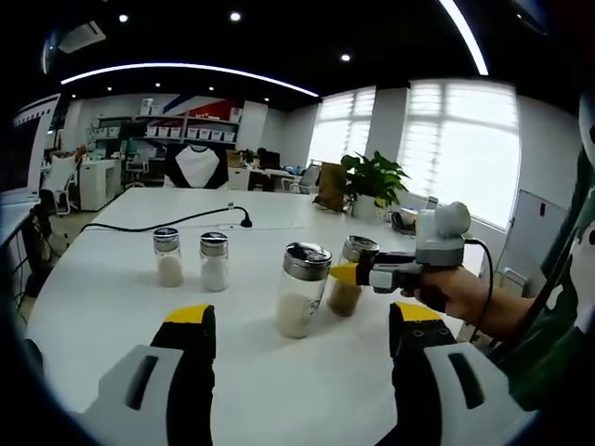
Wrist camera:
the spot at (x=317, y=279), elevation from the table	10.0 cm
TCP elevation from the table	12.9 cm
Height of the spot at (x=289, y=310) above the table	5.0 cm
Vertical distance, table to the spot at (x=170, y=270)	3.2 cm
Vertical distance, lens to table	21.2 cm
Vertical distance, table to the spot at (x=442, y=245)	16.5 cm
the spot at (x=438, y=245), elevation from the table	16.3 cm
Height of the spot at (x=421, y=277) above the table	12.3 cm
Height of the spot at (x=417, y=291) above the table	10.3 cm
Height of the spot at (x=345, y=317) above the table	0.0 cm
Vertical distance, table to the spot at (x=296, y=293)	7.7 cm
